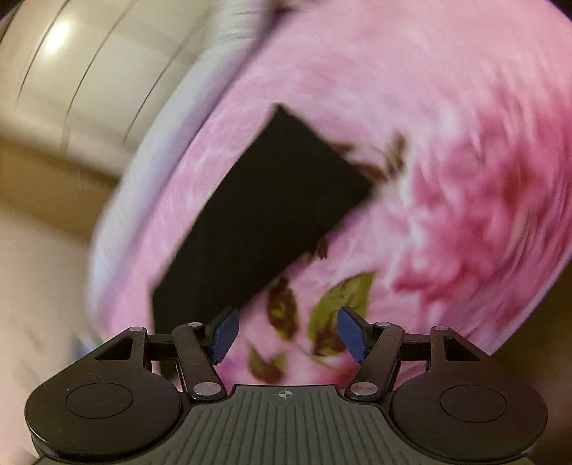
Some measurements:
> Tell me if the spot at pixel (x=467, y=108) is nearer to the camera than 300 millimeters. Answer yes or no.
Yes
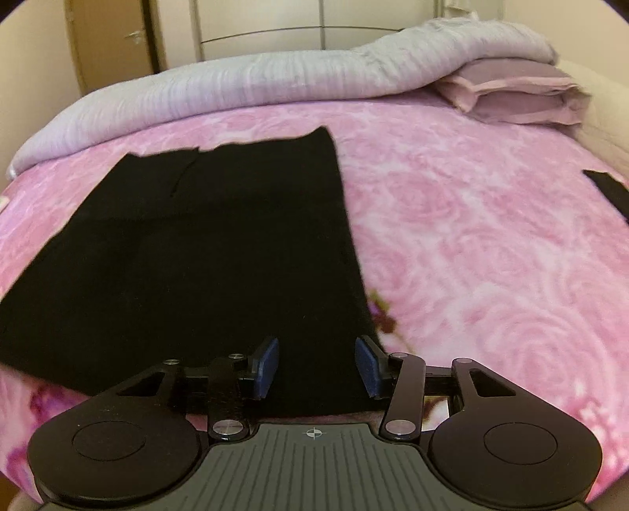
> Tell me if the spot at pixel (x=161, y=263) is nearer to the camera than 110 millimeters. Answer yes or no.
No
